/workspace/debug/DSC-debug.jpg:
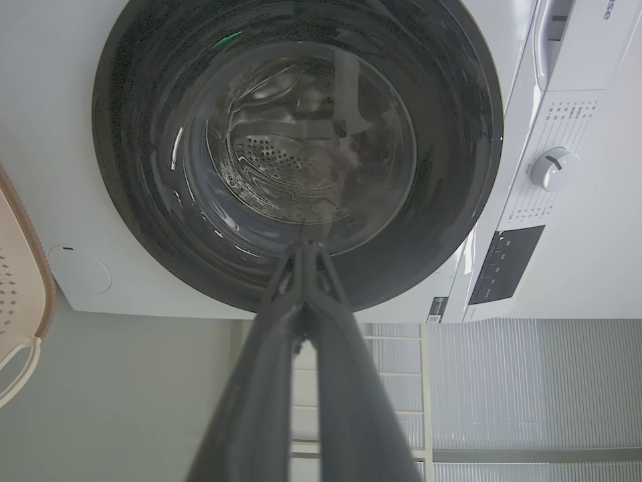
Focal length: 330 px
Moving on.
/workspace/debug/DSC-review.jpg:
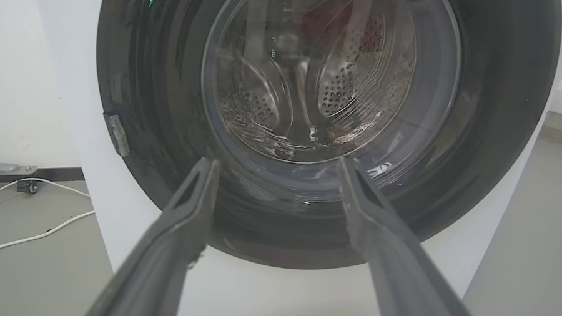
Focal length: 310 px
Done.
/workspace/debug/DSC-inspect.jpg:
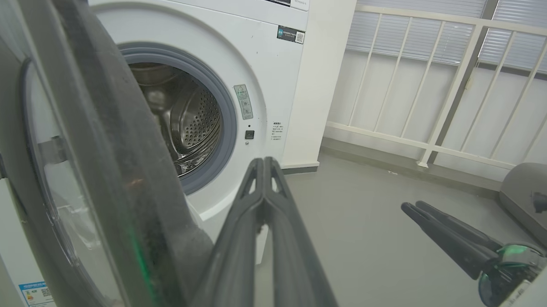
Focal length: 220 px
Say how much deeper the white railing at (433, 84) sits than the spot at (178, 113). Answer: 30.5 in
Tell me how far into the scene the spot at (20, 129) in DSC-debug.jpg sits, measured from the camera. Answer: 16.2 in
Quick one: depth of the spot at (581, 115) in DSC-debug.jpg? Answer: 15.9 in
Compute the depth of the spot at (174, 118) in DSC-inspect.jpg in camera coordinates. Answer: 32.1 in
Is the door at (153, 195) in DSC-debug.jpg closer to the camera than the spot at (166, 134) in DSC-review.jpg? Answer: no
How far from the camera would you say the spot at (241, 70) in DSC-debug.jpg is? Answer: 15.5 in
